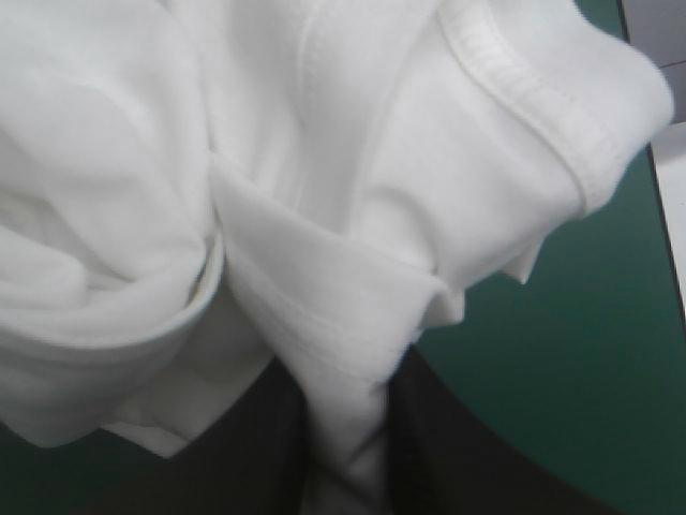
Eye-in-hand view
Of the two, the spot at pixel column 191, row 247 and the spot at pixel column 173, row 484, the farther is the spot at pixel column 191, row 247.
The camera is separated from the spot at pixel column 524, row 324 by 213 millimetres.
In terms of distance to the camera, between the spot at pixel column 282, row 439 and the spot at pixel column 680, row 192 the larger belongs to the spot at pixel column 680, row 192.
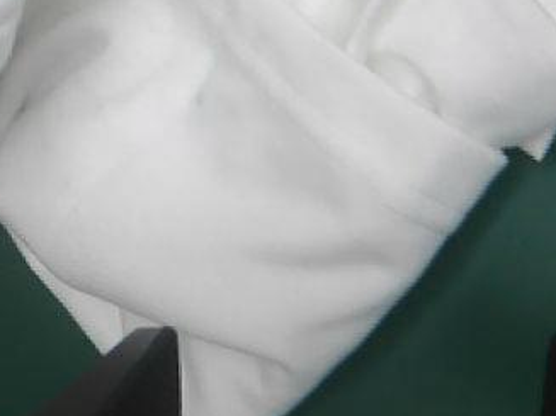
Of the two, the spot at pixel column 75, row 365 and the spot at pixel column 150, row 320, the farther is the spot at pixel column 75, row 365.
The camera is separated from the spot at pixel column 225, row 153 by 196 millimetres.
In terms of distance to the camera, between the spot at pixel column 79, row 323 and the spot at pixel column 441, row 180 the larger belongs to the spot at pixel column 79, row 323.
